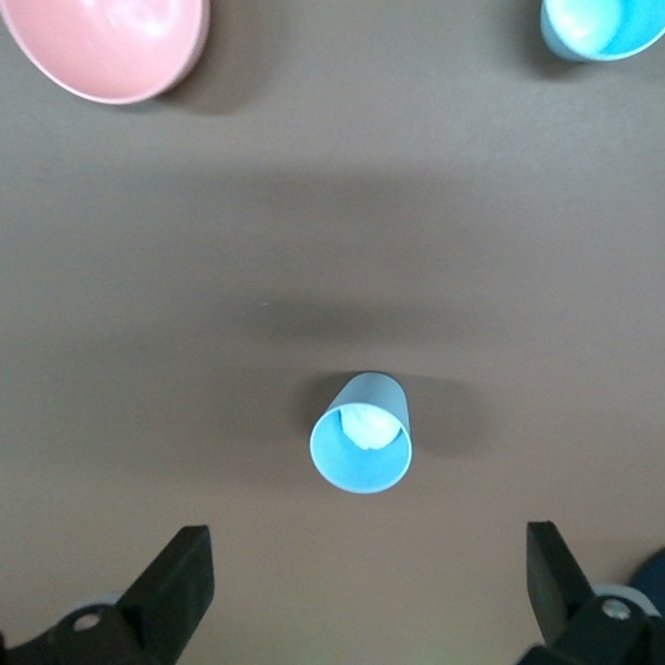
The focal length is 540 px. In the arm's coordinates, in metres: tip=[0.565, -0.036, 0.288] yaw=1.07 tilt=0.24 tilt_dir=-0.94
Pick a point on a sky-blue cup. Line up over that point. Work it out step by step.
Sky-blue cup: pixel (362, 444)
Going straight down, the gripper lands at: (425, 293)
Offset right in the picture ≈ -0.051 m
Offset up in the picture ≈ -0.125 m
Picture right, in the arm's axes = (cos(yaw), sin(yaw)) = (cos(1.07), sin(1.07)) = (0.480, 0.877)
Picture up, in the arm's axes = (-sin(yaw), cos(yaw)) = (-0.877, 0.480)
Move = offset right × picture right + offset up × picture up = -0.051 × (0.480, 0.877) + (-0.125) × (-0.877, 0.480) = (0.085, -0.105) m
New position = tip + move = (0.565, -0.036) + (0.085, -0.105) = (0.650, -0.141) m
Distance to move = √(0.085² + (-0.105)²) = 0.135 m
Already lined up (within 0.02 m)? 0.135 ≥ 0.02, so no
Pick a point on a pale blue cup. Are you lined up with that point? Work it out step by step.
Pale blue cup: pixel (601, 31)
Going straight down, the gripper lands at: (425, 293)
Offset right in the picture ≈ 0.119 m
Offset up in the picture ≈ 0.184 m
Picture right, in the arm's axes = (cos(yaw), sin(yaw)) = (cos(1.07), sin(1.07)) = (0.480, 0.877)
Picture up, in the arm's axes = (-sin(yaw), cos(yaw)) = (-0.877, 0.480)
Move = offset right × picture right + offset up × picture up = 0.119 × (0.480, 0.877) + 0.184 × (-0.877, 0.480) = (-0.104, 0.193) m
New position = tip + move = (0.565, -0.036) + (-0.104, 0.193) = (0.461, 0.157) m
Distance to move = √((-0.104)² + 0.193²) = 0.219 m
Lined up (within 0.02 m)? 0.219 ≥ 0.02, so no
